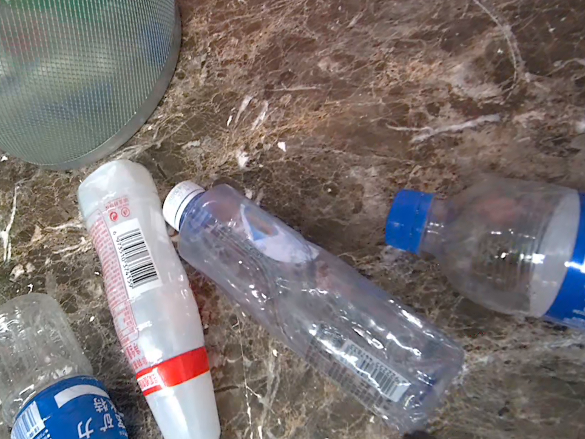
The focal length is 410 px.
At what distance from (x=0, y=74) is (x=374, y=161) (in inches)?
9.68

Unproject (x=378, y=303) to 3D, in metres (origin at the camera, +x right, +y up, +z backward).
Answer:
(0.039, -0.039, -0.217)

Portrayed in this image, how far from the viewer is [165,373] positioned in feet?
0.744

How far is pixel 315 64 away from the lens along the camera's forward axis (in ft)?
1.052

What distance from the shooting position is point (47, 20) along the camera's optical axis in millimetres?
218

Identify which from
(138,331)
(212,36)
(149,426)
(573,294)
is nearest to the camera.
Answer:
(573,294)

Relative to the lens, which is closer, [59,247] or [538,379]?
[538,379]

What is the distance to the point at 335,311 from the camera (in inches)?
8.39

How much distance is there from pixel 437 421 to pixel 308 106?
0.201 meters

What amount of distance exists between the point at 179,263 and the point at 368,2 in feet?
0.750

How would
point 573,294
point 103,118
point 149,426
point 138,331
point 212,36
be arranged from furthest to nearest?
point 212,36 → point 103,118 → point 149,426 → point 138,331 → point 573,294

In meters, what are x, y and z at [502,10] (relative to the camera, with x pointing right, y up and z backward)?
(0.128, 0.126, -0.305)

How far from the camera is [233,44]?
34.3 cm

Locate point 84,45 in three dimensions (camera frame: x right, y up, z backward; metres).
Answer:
(-0.139, 0.110, -0.248)

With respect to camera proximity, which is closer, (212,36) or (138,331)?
(138,331)

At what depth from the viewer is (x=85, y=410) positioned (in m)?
0.226

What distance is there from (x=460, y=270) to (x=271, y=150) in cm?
14.5

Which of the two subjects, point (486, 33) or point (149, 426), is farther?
point (486, 33)

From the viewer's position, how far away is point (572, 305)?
0.671 ft

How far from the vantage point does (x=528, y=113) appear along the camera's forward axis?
282 mm

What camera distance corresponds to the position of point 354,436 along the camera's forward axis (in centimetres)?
24.5

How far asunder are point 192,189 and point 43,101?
0.399 feet

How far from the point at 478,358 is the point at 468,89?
153mm
